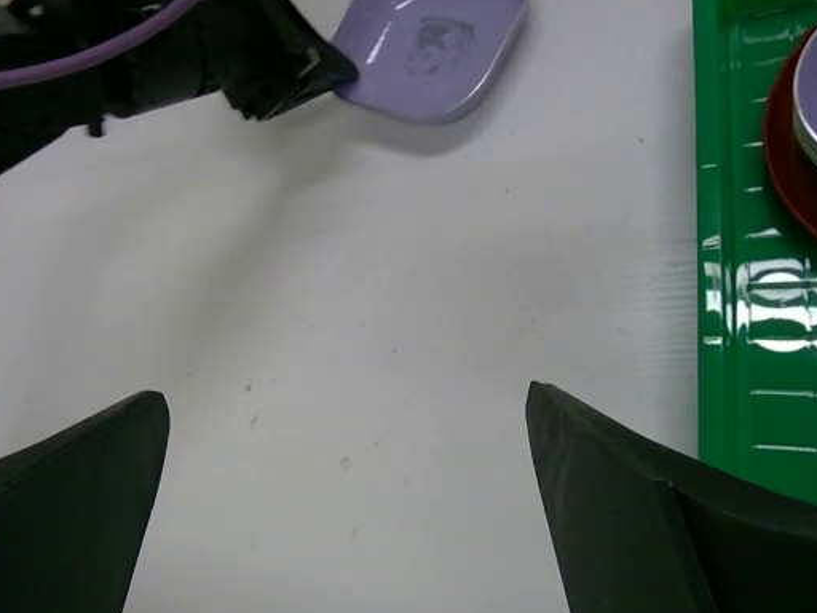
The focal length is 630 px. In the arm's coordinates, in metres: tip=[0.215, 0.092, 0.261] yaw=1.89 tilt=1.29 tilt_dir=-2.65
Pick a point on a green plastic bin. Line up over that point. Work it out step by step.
Green plastic bin: at (785, 307)
Where the gripper would land: (589, 489)
Error right in the image ≈ 0.110 m
Error up in the image ≈ 0.082 m
Image right, in the arm's axes = (cos(yaw), sin(yaw)) = (cos(1.89), sin(1.89)) = (-0.314, 0.949)
Image up, in the arm's axes = (-sin(yaw), cos(yaw)) = (-0.949, -0.314)
Move = error right × image right + error up × image up = 0.110 × (-0.314, 0.949) + 0.082 × (-0.949, -0.314) = (-0.112, 0.079) m
Goal = tip + move = (0.215, 0.092) + (-0.112, 0.079) = (0.103, 0.171) m
Length of the move = √((-0.112)² + 0.079²) = 0.137 m
Already lined up (within 0.02 m)? 0.137 ≥ 0.02, so no
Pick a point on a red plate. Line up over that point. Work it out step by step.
Red plate: at (809, 195)
Where the gripper would land: (589, 489)
Error right in the image ≈ 0.129 m
Error up in the image ≈ 0.126 m
Image right, in the arm's axes = (cos(yaw), sin(yaw)) = (cos(1.89), sin(1.89)) = (-0.314, 0.949)
Image up, in the arm's axes = (-sin(yaw), cos(yaw)) = (-0.949, -0.314)
Move = error right × image right + error up × image up = 0.129 × (-0.314, 0.949) + 0.126 × (-0.949, -0.314) = (-0.160, 0.083) m
Goal = tip + move = (0.215, 0.092) + (-0.160, 0.083) = (0.055, 0.175) m
Length of the move = √((-0.160)² + 0.083²) = 0.180 m
Already lined up (within 0.02 m)? 0.180 ≥ 0.02, so no
